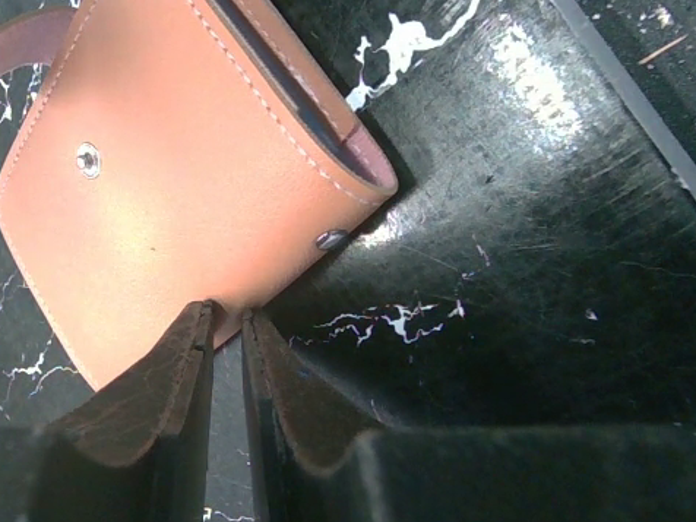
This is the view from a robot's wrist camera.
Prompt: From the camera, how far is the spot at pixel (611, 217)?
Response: It's roughly 10.9 centimeters from the lens.

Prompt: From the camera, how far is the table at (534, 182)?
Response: It's roughly 11.4 centimeters from the lens.

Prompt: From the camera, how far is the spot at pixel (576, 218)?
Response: It's roughly 11.2 centimeters from the lens.

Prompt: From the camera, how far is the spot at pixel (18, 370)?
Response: It's roughly 22.2 centimeters from the lens.

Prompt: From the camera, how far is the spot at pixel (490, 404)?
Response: It's roughly 12.7 centimeters from the lens.

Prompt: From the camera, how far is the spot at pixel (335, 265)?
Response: It's roughly 13.8 centimeters from the lens.

